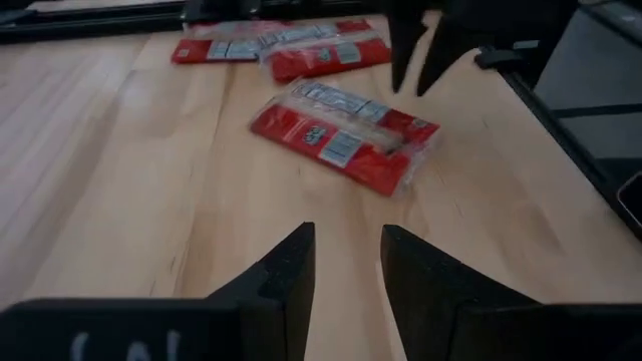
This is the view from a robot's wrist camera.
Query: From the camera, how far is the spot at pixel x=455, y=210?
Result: 25.5 cm, roughly.
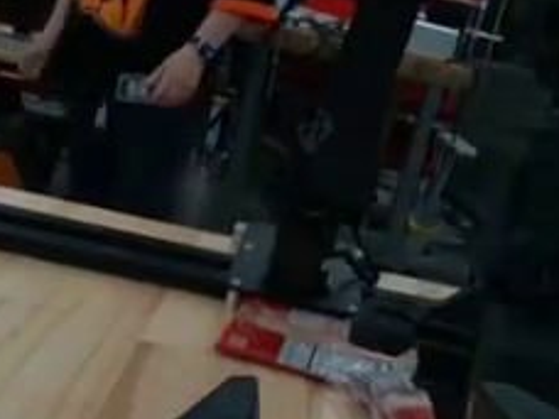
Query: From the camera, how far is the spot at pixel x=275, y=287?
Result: 70.6 cm, roughly.
